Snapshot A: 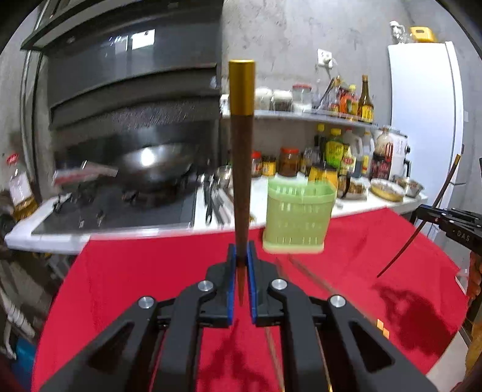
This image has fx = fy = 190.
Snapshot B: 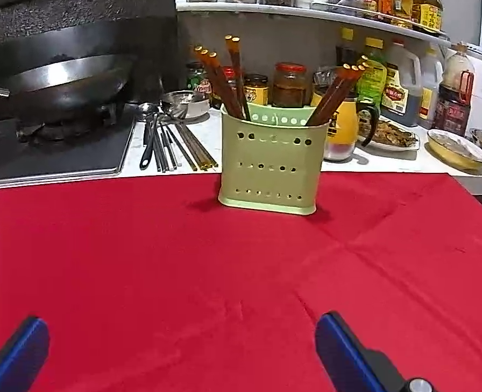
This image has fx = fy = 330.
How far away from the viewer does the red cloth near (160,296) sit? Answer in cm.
31.9 centimeters
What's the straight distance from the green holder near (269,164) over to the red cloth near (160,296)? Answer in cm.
21.7 centimeters
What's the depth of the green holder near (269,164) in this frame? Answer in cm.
43.2 centimeters
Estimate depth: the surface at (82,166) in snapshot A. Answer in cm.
31.6 centimeters
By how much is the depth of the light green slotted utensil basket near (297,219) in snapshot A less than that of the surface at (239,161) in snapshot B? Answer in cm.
7.9 centimeters
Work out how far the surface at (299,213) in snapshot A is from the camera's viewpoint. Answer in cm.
35.2 centimeters
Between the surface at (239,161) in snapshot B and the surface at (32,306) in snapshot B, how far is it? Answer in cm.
30.9 centimeters
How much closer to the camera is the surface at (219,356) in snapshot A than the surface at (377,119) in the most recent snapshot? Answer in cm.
39.0 centimeters
